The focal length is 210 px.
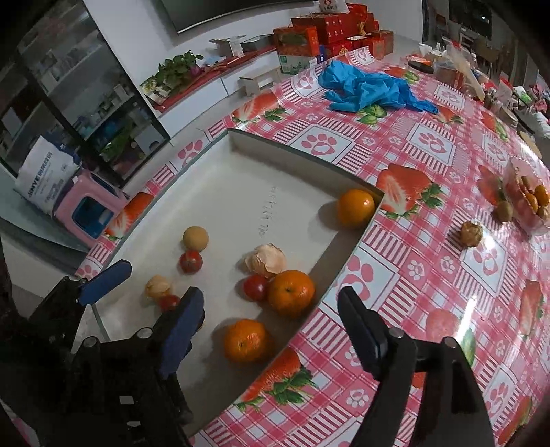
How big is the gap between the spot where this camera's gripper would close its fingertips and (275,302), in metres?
0.029

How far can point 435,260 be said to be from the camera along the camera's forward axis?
6.28 inches

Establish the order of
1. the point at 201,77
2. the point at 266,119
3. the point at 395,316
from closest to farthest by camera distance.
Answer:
the point at 395,316 → the point at 266,119 → the point at 201,77

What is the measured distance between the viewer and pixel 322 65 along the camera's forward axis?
307mm

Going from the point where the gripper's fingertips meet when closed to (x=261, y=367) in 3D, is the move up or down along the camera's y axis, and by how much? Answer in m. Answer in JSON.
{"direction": "down", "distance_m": 0.077}

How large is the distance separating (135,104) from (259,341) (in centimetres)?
150.1

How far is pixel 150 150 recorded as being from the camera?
1.245m

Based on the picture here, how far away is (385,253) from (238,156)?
8.45 inches

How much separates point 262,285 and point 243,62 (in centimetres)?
171.9

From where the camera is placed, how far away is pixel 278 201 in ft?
0.730

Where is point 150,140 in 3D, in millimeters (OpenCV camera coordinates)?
(-833, -658, 1196)

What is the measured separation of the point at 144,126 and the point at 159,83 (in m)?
0.377

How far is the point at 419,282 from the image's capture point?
0.156m

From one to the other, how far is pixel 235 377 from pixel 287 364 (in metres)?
0.048

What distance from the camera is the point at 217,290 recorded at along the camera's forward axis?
0.637ft

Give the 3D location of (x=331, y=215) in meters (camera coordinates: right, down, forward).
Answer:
(0.061, -0.019, 0.202)

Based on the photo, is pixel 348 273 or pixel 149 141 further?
pixel 149 141

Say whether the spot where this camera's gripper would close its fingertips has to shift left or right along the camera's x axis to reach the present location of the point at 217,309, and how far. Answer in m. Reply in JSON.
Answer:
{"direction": "left", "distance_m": 0.050}

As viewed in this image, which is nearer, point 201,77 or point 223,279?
point 223,279

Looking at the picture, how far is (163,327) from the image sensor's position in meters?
0.077

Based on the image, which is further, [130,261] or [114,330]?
[130,261]

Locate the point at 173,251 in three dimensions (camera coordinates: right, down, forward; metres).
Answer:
(-0.111, 0.020, 0.226)

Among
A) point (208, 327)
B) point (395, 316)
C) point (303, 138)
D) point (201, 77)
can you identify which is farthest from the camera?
point (201, 77)

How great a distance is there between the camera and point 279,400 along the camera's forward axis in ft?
0.462

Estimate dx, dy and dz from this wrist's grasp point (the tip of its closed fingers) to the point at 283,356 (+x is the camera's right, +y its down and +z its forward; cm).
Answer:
(1.1, 6.7, 3.0)

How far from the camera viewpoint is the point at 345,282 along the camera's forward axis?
0.175 metres

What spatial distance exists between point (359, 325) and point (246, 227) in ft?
0.522
